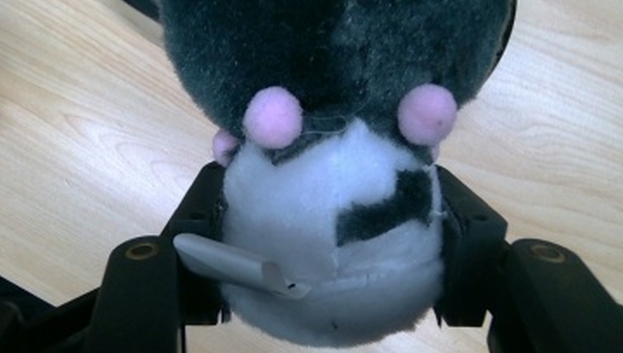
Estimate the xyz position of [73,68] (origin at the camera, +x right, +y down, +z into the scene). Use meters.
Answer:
(-0.179, -0.081, 0.270)

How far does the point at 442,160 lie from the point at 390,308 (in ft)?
0.71

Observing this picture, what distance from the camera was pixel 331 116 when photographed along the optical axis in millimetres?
66

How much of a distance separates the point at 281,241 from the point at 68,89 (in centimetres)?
28.0

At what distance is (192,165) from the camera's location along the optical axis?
0.902 ft

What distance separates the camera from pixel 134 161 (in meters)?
0.28

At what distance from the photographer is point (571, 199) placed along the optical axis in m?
0.27

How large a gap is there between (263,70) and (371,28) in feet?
0.06

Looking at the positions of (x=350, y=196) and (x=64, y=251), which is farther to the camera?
(x=64, y=251)

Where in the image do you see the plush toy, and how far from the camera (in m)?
(331,128), 0.066 m

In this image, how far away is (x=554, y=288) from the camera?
60mm

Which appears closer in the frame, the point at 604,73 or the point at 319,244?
the point at 319,244

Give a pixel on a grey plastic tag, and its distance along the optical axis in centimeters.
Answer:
(234, 265), 6.7 centimeters

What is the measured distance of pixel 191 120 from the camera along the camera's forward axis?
0.27m

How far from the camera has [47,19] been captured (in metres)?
0.27

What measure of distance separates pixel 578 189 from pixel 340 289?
10.69 inches

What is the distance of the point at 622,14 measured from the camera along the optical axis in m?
0.26

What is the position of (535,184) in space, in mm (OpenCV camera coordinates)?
(157, 5, 272)
